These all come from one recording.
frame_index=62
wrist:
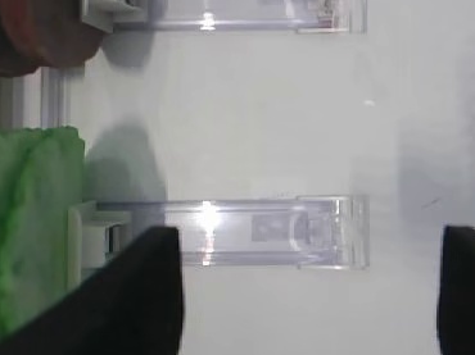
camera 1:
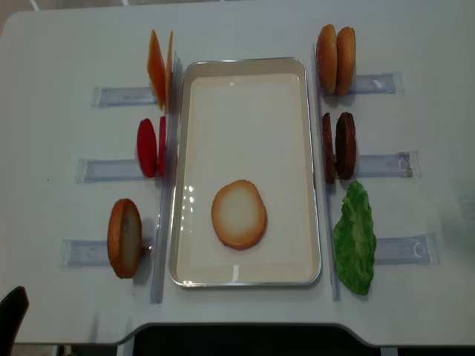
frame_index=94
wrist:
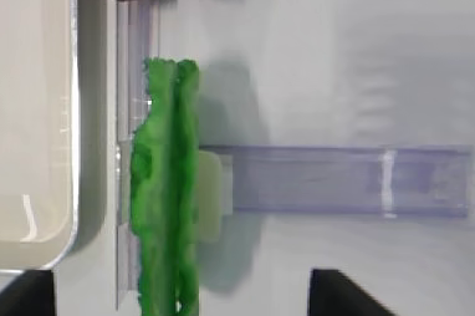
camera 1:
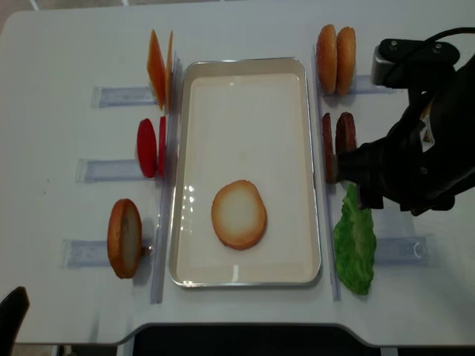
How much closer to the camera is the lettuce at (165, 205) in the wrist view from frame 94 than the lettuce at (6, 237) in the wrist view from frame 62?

4.7 cm

